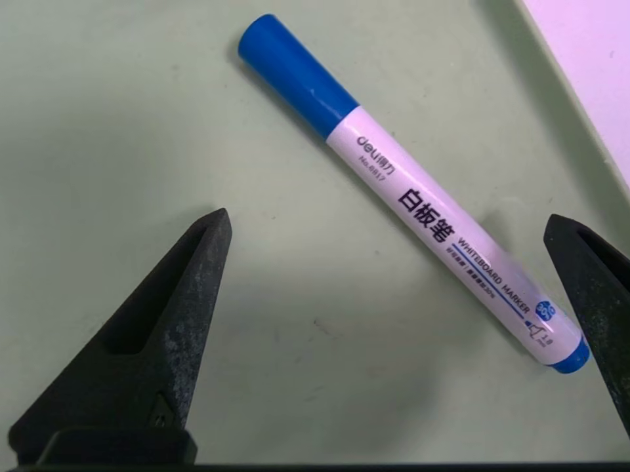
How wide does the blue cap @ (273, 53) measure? 0.6 inches wide.
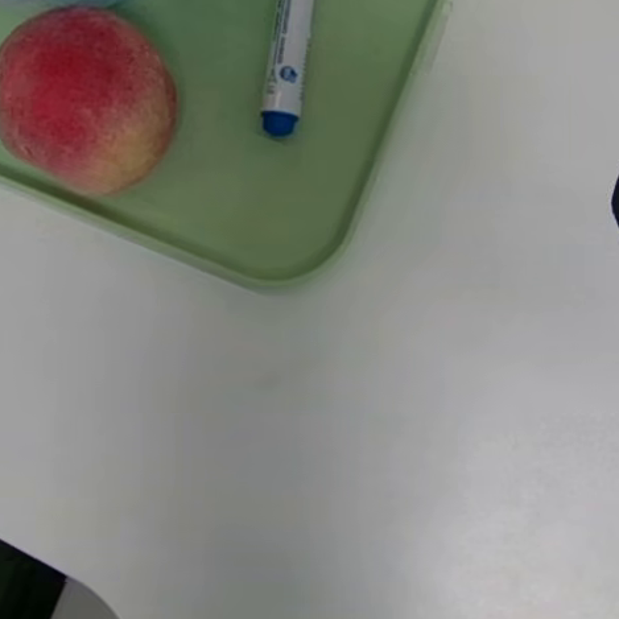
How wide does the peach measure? 2.9 inches wide.
